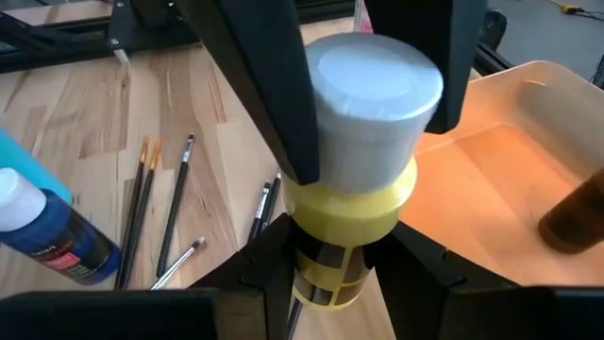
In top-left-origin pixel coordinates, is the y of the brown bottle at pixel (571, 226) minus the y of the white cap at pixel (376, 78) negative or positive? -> positive
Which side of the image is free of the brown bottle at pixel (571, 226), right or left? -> left
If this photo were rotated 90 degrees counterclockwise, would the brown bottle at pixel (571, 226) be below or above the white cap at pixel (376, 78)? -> above
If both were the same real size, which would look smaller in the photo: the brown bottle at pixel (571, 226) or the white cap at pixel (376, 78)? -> the brown bottle
